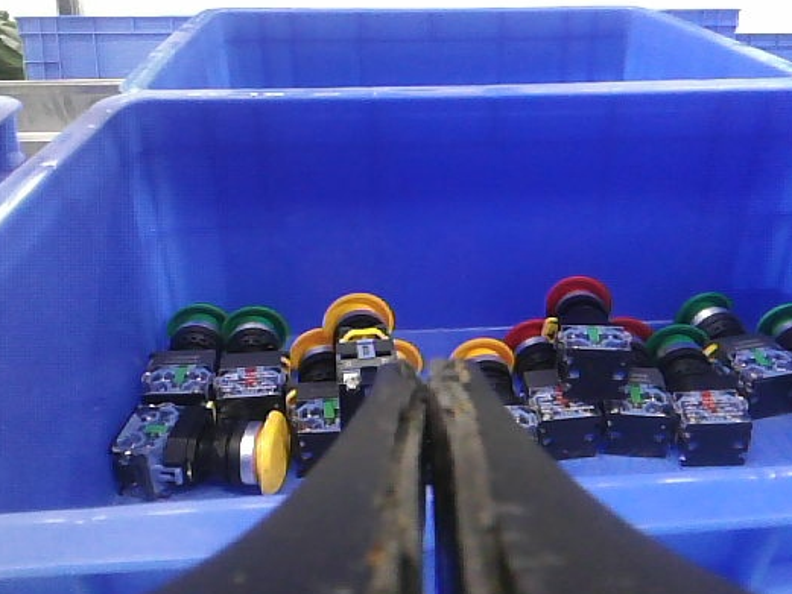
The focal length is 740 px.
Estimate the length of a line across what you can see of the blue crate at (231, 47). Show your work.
Physical size: about 43.3 cm
Edge pixels: (155, 50), (731, 41)
Size in the image = sqrt((731 - 155)^2 + (50 - 41)^2) = 576 px
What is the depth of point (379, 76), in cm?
73.9
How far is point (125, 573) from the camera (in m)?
0.146
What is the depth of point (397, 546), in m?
0.070
